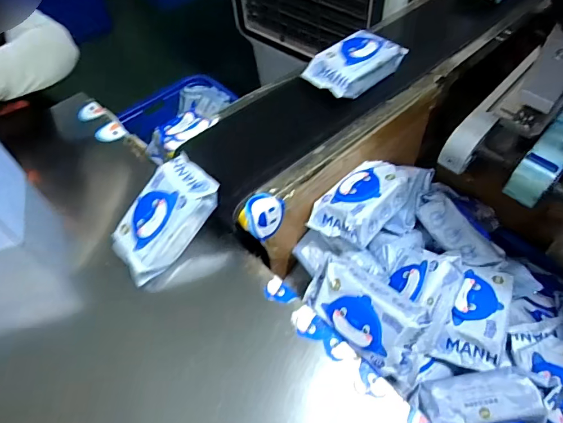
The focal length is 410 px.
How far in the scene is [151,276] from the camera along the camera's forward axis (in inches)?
28.89

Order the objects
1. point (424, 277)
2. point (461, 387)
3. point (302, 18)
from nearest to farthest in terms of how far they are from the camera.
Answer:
point (461, 387) < point (424, 277) < point (302, 18)

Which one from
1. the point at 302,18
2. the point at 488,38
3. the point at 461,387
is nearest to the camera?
the point at 461,387

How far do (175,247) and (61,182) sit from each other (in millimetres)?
667

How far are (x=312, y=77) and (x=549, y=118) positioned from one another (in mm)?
452

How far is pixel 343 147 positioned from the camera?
2.581 feet

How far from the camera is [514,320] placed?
0.787m

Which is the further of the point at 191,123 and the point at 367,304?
the point at 191,123

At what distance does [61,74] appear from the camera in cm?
82.8

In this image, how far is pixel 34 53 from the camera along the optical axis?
0.766 meters

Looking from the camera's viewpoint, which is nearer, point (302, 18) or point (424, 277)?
point (424, 277)

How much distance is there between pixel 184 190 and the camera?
700 millimetres

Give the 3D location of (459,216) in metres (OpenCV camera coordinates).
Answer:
(0.364, 0.009, 0.834)

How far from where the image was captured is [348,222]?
2.476ft

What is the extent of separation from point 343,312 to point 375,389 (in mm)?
119

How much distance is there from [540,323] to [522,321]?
0.094 ft

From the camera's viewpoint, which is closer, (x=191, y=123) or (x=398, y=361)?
(x=398, y=361)

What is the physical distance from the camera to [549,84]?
587 mm

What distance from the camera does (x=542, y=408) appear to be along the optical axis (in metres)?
0.584

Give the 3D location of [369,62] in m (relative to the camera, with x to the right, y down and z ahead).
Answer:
(0.190, -0.322, 0.852)

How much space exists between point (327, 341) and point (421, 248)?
321mm

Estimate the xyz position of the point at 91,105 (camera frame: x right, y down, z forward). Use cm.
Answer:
(-50.1, -28.2, 105.1)

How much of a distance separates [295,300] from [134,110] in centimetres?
117.4
